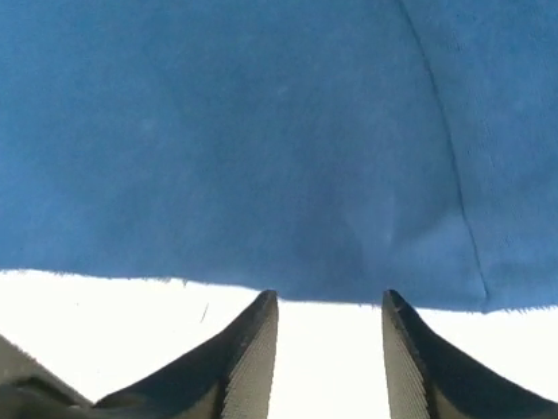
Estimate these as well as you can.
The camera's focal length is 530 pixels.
> With the point at (x=259, y=311) as zero, what's the depth of the point at (x=477, y=302) in mm? Digits only.
51
